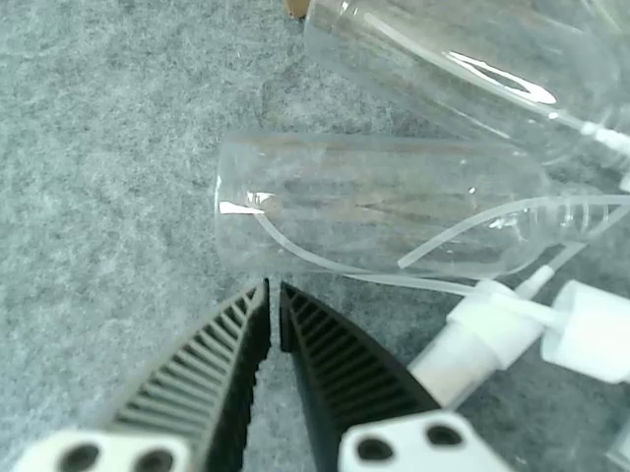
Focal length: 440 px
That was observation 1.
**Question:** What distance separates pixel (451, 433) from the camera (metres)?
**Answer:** 0.075 m.

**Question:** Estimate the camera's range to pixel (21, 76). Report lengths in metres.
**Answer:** 0.187 m.

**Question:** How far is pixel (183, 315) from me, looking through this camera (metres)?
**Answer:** 0.161 m.

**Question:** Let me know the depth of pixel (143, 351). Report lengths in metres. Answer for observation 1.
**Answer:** 0.160 m.

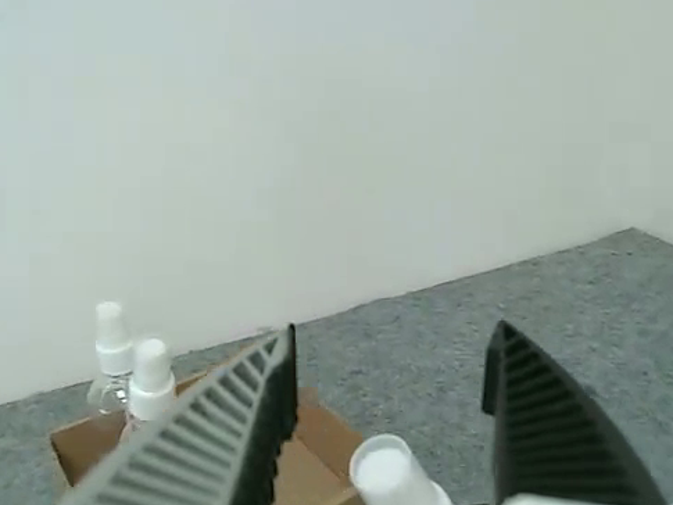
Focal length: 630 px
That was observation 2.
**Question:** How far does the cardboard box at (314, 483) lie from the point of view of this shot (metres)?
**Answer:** 0.429 m.

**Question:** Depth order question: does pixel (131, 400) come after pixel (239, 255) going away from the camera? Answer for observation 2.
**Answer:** No.

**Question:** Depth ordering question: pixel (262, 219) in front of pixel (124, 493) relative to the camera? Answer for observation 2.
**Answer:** No.

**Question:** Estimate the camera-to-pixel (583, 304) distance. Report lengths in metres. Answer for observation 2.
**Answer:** 0.650 m.

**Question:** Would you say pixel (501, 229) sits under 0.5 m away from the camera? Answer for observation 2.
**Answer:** No.

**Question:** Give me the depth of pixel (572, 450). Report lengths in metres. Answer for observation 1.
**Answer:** 0.140 m.

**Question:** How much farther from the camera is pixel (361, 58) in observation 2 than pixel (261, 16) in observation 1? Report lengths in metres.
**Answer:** 0.385 m.

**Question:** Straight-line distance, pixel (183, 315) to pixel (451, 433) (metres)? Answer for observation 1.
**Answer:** 0.111 m.

